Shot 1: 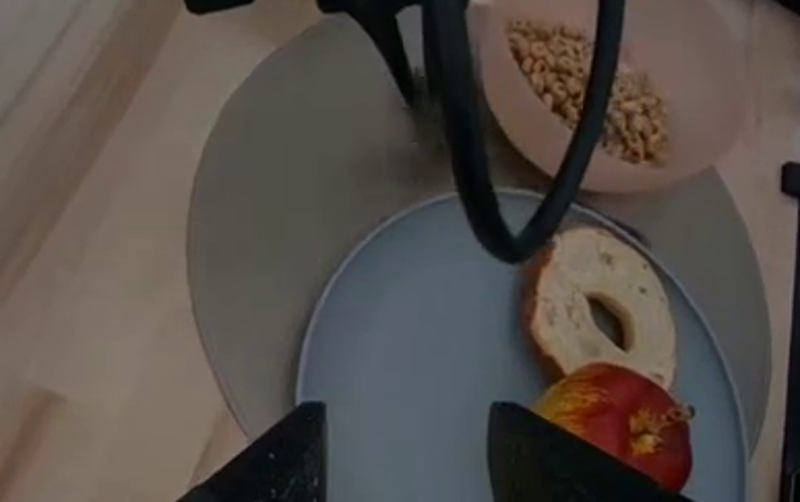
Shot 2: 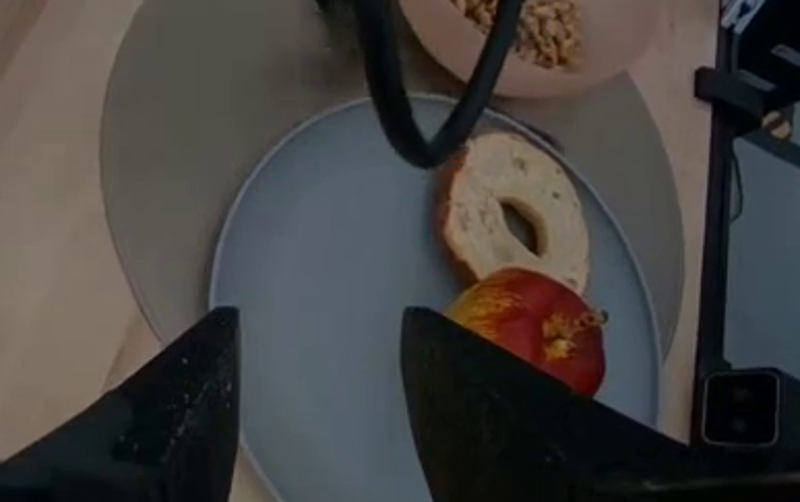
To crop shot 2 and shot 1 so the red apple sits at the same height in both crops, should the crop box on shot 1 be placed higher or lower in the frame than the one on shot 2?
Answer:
Lower
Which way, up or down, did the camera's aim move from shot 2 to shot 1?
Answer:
Up
